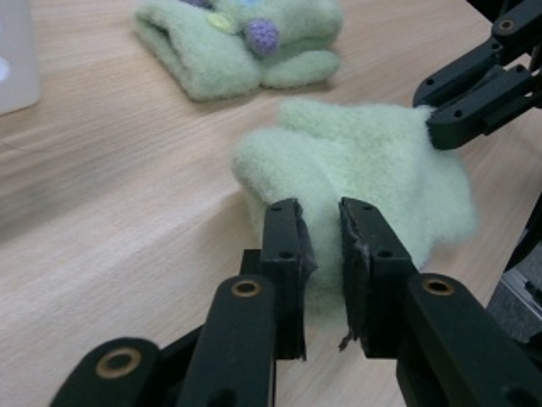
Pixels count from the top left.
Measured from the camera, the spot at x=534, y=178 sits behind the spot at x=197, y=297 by 12.1 centimetres.
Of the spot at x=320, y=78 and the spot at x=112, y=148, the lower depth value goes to the spot at x=112, y=148.
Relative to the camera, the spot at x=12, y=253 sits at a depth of 10.9 centimetres.
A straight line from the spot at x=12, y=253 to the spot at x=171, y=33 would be 10.5 centimetres long.
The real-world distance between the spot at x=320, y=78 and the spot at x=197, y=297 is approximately 13.6 centimetres.
